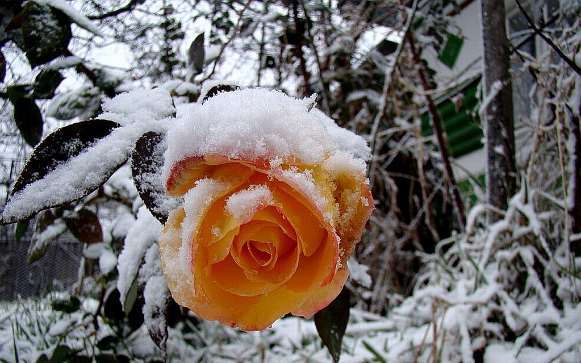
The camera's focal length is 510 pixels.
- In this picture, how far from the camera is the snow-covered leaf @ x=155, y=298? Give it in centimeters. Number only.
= 25.9
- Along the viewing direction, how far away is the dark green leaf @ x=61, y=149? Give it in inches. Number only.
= 8.8
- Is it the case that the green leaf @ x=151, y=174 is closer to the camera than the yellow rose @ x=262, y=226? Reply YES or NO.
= NO
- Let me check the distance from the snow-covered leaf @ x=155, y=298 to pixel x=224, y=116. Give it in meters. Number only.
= 0.121
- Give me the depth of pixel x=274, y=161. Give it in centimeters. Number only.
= 17.1
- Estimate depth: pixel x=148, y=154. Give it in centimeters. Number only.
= 21.7
